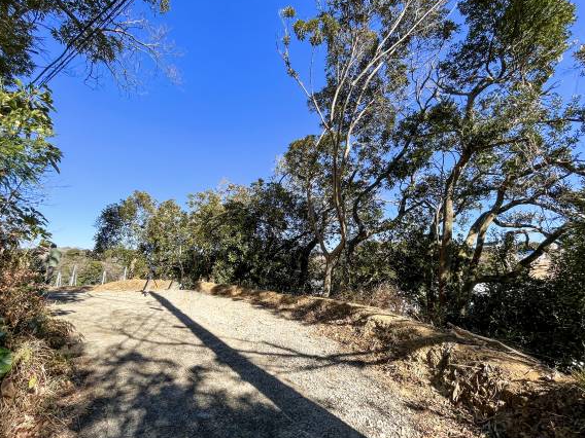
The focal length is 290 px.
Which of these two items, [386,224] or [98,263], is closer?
[386,224]

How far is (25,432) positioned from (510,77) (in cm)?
1012

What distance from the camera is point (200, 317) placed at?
600cm

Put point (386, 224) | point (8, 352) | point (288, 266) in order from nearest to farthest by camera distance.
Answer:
1. point (8, 352)
2. point (386, 224)
3. point (288, 266)

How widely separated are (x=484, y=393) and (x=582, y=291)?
2.44 m

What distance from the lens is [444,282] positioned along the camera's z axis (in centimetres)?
742

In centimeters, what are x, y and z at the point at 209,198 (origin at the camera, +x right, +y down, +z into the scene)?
(-356, -86, 1245)

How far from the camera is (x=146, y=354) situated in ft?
12.6

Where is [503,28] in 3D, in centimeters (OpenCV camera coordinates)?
(490, -445, 687)

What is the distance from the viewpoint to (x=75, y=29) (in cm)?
492

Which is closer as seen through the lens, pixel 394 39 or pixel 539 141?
pixel 539 141

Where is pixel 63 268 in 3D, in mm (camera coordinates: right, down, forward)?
(-17601, 3840, 22124)

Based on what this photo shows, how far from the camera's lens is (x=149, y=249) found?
39.6ft

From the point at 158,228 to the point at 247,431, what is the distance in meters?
11.0

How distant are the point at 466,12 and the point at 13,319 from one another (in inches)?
424

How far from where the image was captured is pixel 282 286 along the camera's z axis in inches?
455

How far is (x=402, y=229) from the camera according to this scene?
9712 millimetres

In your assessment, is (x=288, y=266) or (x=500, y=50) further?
(x=288, y=266)

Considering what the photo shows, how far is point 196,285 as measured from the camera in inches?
403

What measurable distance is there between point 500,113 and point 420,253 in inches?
181

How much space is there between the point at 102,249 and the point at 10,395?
2247cm

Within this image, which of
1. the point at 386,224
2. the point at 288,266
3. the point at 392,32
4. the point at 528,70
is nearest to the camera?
the point at 528,70

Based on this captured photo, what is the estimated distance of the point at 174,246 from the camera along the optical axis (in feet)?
37.5
